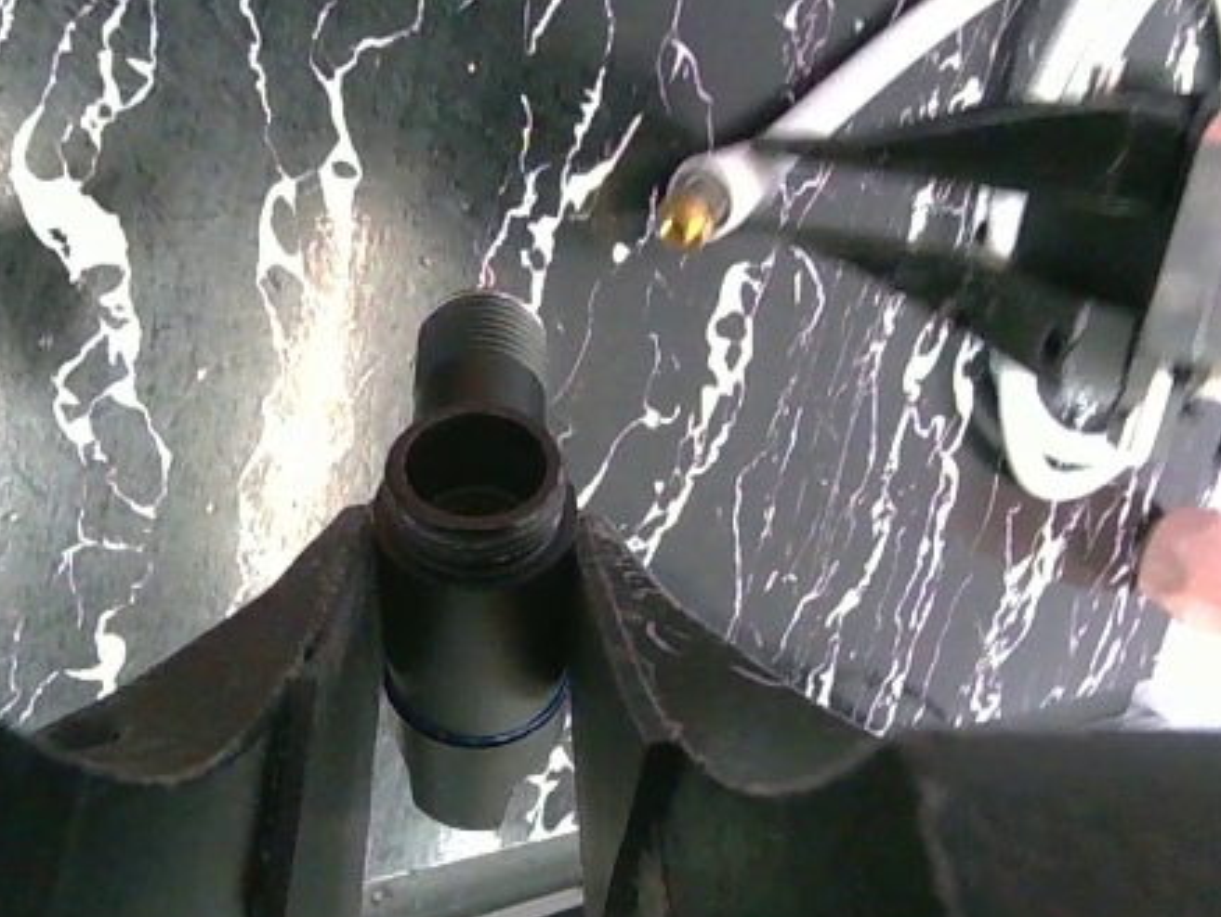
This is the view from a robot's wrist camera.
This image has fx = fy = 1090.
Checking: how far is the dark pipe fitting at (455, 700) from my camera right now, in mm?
About 134 millimeters
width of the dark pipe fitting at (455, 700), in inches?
About 0.9 inches
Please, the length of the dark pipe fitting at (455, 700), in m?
About 0.077 meters
